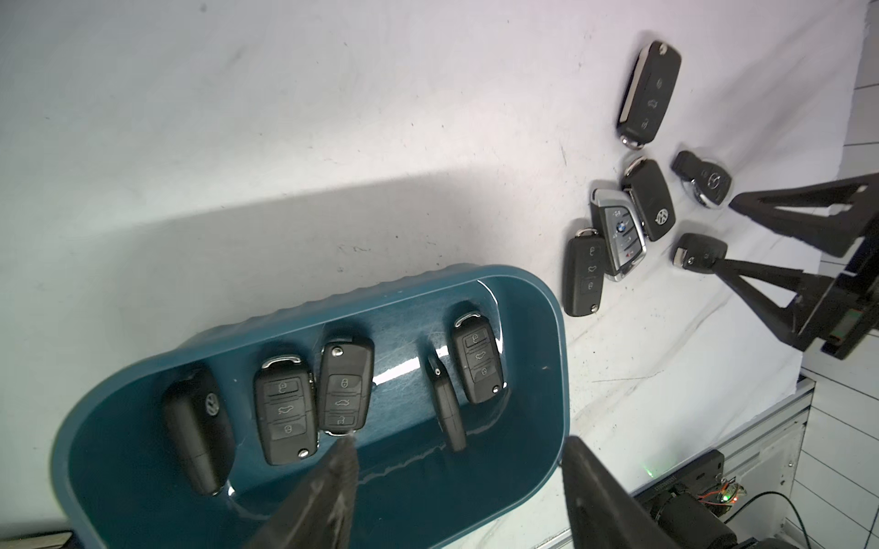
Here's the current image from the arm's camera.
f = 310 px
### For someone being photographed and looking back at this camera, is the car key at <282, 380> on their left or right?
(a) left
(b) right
b

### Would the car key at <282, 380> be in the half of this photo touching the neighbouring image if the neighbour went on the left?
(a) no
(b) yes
b

